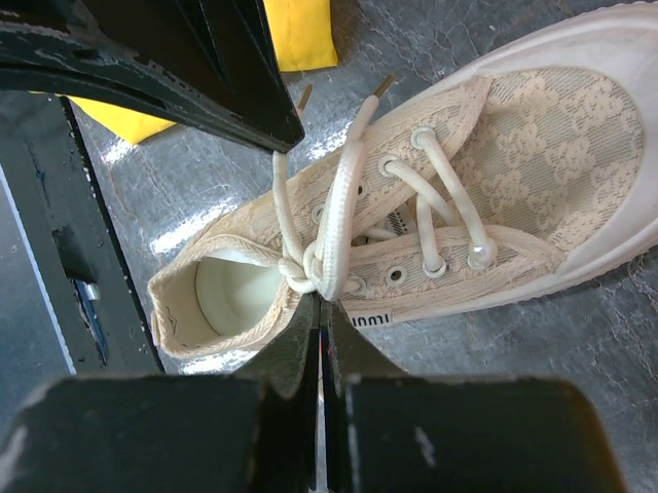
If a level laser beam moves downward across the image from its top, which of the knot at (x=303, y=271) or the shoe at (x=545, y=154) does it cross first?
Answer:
the shoe
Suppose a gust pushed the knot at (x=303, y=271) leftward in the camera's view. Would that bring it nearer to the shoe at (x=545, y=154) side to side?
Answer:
no
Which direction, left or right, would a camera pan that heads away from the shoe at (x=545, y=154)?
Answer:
left
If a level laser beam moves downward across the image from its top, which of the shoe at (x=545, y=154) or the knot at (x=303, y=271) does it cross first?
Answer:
the shoe
